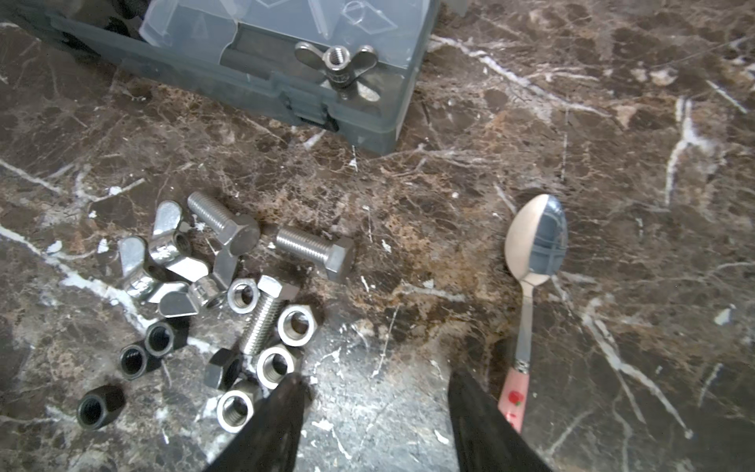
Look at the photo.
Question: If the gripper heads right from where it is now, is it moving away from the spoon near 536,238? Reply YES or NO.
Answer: NO.

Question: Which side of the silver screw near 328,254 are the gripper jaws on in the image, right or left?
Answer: right

